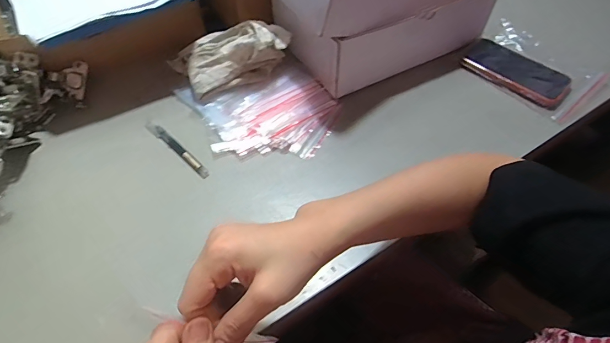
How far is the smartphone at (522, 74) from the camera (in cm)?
65.0
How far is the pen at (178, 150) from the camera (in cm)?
54.7
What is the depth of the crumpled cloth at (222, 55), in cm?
60.7
